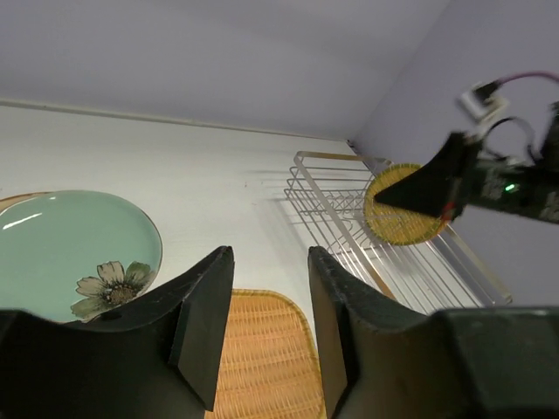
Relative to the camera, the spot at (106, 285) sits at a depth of 15.7in.
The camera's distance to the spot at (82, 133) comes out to 23.1in.
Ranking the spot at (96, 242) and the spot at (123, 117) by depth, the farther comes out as the spot at (123, 117).
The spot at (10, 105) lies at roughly 22.2in from the camera.
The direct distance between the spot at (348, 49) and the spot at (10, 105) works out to 27.7in.
